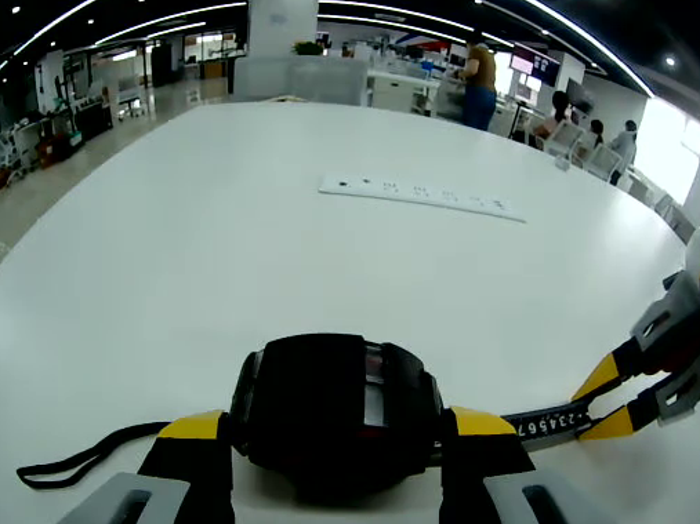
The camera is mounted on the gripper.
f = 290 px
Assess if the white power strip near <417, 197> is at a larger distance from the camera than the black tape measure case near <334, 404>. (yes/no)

yes

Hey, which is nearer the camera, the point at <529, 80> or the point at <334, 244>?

point at <334, 244>

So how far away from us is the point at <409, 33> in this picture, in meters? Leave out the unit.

4.80

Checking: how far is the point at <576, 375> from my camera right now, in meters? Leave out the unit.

0.18

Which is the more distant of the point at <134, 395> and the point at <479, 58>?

point at <479, 58>

